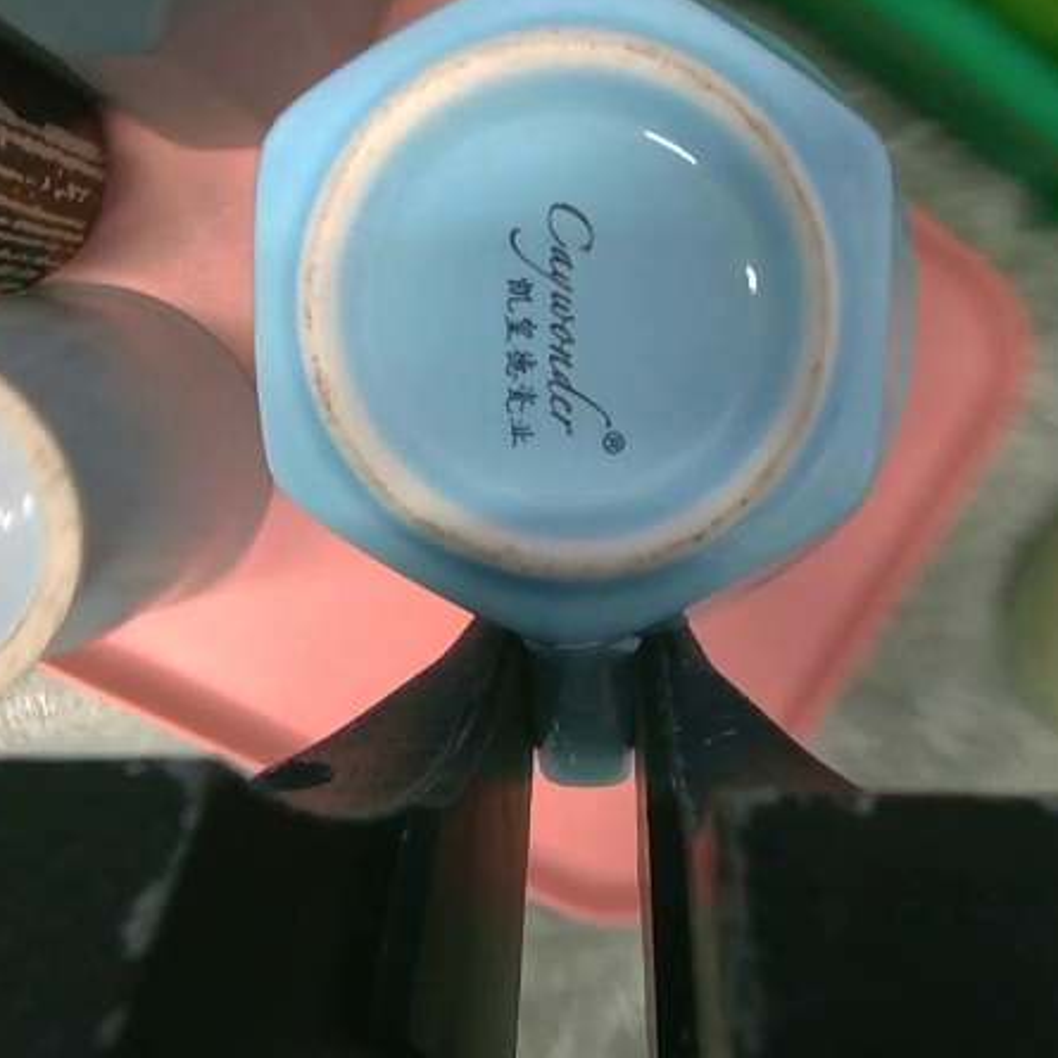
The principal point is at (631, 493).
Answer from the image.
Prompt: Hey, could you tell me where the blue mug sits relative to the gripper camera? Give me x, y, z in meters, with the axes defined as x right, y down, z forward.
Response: (-0.005, -0.018, 0.078)

